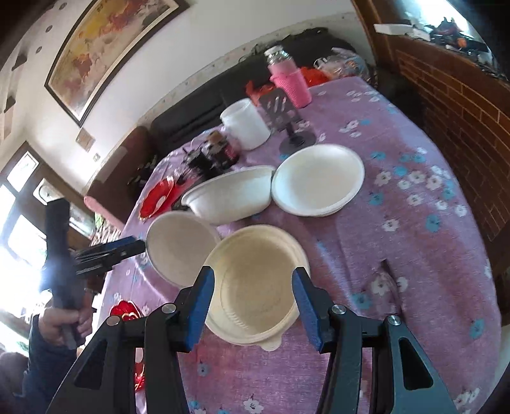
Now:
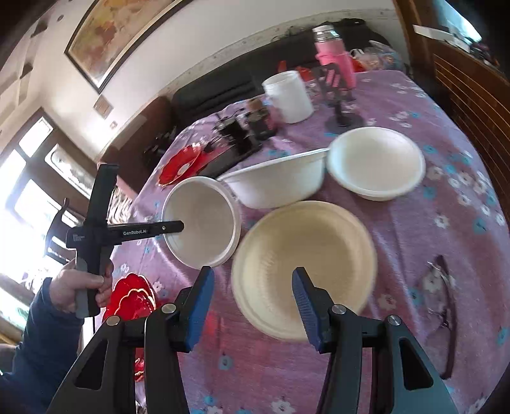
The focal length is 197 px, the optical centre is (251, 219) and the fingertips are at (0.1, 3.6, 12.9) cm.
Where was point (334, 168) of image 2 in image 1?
[276, 193]
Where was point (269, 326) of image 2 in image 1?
[235, 337]
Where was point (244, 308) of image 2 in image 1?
[210, 323]
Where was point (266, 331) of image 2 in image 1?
[232, 341]
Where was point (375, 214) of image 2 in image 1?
[320, 229]
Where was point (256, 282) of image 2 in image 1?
[220, 300]
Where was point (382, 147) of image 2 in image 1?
[324, 164]
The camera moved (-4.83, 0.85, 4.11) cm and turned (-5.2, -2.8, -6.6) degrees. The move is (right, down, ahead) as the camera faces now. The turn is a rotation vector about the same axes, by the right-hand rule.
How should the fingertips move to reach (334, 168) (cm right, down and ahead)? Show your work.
Match in image 1: (276, 193)
Lens distortion: too large to triangulate
Estimated depth ≈ 22.2 cm
Right of the camera ≈ 10.3 cm
Down from the camera ≈ -6.4 cm
Offset = (right, down, depth) - fingertips = (10.3, -6.4, 22.2) - (0.1, 3.6, 12.9) = (10.2, -10.0, 9.3) cm
Between the fingers? no
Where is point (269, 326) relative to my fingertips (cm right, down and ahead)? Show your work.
Match in image 1: (235, 337)
Lens distortion: too large to triangulate
Estimated depth ≈ 16.0 cm
Right of the camera ≈ 1.7 cm
Down from the camera ≈ 9.7 cm
Offset = (right, down, depth) - fingertips = (1.7, 9.7, 16.0) - (0.1, 3.6, 12.9) = (1.6, 6.1, 3.1) cm
Between the fingers? no
